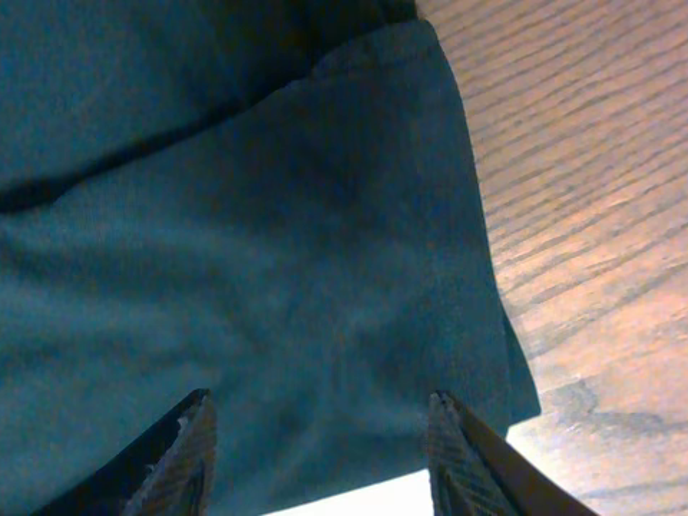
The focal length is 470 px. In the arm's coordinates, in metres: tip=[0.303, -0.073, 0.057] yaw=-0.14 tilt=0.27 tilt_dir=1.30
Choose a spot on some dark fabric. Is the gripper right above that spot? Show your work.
Dark fabric: at (174, 201)
Where the gripper would land: (314, 326)
Gap right in the image ≈ -0.046 m
Gap up in the image ≈ 0.042 m
Image right, in the arm's axes = (cos(yaw), sin(yaw)) = (cos(-0.14), sin(-0.14)) = (0.990, -0.140)
Image up, in the arm's axes = (-sin(yaw), cos(yaw)) = (0.140, 0.990)
Move = gap right × image right + gap up × image up = -0.046 × (0.990, -0.140) + 0.042 × (0.140, 0.990) = (-0.040, 0.048) m
New position = tip + move = (0.303, -0.073) + (-0.040, 0.048) = (0.263, -0.025) m
Length of the move = √((-0.040)² + 0.048²) = 0.062 m
Lined up (within 0.02 m)? 0.062 ≥ 0.02, so no
